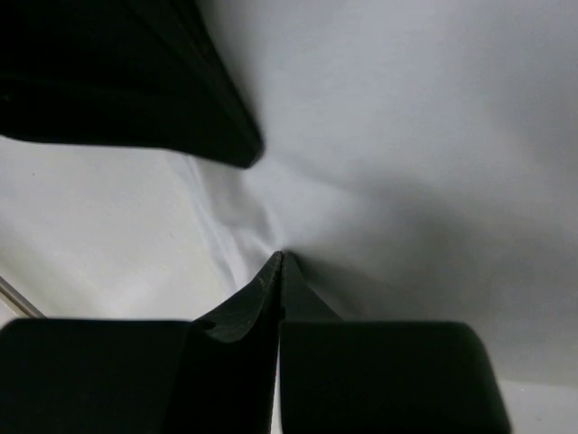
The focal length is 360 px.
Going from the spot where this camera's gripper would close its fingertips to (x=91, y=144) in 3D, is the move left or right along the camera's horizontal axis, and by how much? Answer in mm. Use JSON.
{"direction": "left", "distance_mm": 58}

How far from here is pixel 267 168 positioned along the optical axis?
138mm

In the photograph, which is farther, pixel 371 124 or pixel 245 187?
pixel 245 187

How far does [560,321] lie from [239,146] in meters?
0.12

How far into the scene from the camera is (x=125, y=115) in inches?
4.26

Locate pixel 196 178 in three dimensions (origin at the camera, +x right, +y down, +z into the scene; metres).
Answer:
(-0.044, -0.016, 0.156)

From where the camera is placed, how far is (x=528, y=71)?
0.09m

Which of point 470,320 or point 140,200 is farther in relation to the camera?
point 140,200

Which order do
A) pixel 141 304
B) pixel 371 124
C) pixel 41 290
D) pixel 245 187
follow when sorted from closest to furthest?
pixel 371 124 → pixel 245 187 → pixel 141 304 → pixel 41 290

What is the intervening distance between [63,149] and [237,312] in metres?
0.17

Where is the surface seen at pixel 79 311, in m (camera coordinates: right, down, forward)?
(-0.176, 0.078, 0.283)

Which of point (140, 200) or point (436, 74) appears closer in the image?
point (436, 74)

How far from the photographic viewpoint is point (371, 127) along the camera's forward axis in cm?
11.5

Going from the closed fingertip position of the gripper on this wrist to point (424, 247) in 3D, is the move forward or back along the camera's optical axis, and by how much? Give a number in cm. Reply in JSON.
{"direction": "back", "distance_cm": 2.4}

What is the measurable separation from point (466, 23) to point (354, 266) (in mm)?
88

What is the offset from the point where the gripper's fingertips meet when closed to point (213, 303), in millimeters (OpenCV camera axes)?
(-40, 30, 47)

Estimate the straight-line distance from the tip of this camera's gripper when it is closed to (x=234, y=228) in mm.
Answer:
27

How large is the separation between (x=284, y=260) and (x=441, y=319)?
0.07 metres

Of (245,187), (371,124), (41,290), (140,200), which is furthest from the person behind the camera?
(41,290)

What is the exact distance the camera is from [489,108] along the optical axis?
0.10 meters

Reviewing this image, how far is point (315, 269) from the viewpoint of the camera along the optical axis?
0.483ft

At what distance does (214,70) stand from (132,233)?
13.0 centimetres

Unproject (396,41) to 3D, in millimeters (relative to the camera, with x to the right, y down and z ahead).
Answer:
(29, -50, 102)

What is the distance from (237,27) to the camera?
119 millimetres

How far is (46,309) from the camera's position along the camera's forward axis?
0.31 meters

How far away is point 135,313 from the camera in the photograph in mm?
243

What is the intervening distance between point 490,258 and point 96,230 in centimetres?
21.4
